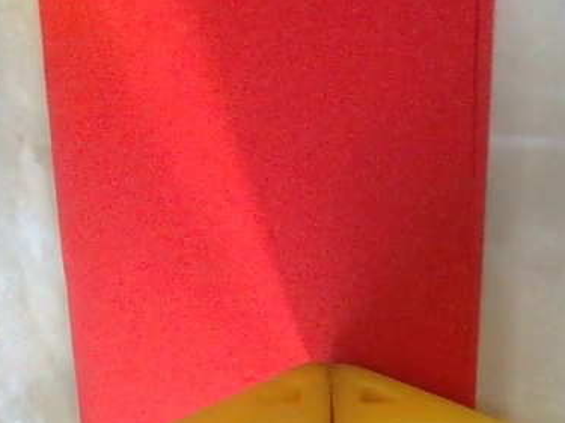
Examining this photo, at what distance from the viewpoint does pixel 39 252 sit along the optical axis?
0.156 m

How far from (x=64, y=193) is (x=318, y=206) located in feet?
0.251

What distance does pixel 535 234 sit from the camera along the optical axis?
66mm

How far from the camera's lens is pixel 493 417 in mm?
77

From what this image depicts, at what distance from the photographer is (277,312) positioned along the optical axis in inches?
3.83

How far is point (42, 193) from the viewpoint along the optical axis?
0.147 metres

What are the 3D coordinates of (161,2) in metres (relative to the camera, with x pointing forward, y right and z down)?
(0.097, -0.020, -0.034)

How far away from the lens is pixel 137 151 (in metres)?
0.112

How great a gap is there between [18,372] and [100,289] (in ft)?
0.235

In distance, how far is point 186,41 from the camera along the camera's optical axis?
0.095 metres

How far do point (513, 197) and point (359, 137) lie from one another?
0.069 feet

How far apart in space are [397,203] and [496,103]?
18mm

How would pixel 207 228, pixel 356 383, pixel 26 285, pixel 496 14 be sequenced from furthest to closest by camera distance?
pixel 26 285, pixel 207 228, pixel 356 383, pixel 496 14

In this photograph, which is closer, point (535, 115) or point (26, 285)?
point (535, 115)

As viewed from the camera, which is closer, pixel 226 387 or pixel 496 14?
pixel 496 14

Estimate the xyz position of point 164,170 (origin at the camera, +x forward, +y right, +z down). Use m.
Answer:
(0.108, -0.021, -0.007)

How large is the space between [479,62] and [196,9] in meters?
0.047

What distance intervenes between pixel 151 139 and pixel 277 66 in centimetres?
3.5

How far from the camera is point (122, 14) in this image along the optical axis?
0.104 meters

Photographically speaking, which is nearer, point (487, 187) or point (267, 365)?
point (487, 187)

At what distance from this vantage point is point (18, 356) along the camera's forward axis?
0.185 metres

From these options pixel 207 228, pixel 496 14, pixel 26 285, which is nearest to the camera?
pixel 496 14

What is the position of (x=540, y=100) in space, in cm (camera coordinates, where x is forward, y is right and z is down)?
(6.1, 2.8, -1.2)
